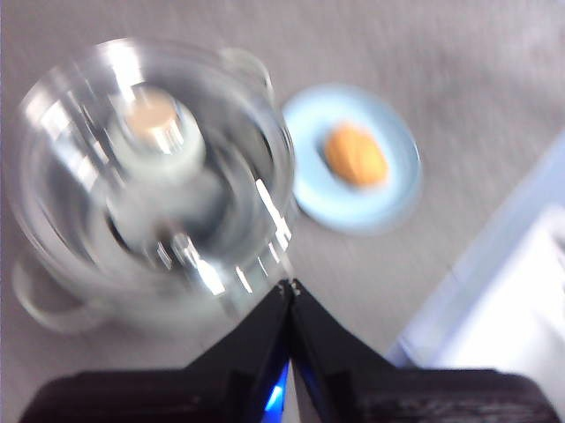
Input: I'm checking: point (399,46) further than 200cm from the camera?
Output: no
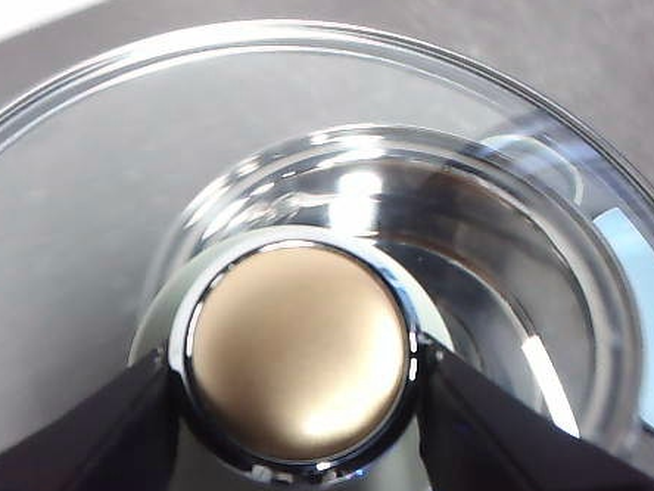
Input: I'm checking: point (47,47) further than 26cm from the camera?
Output: yes
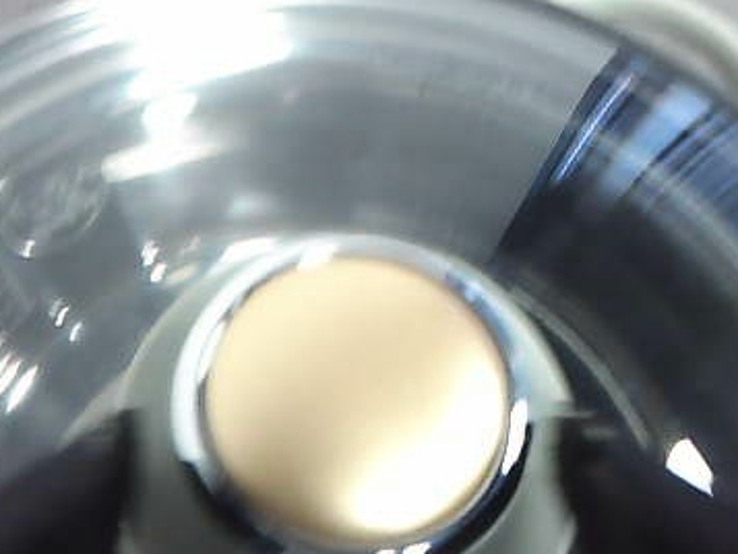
Input: I'm checking: point (108,362) further than 12cm from the camera?
Output: yes
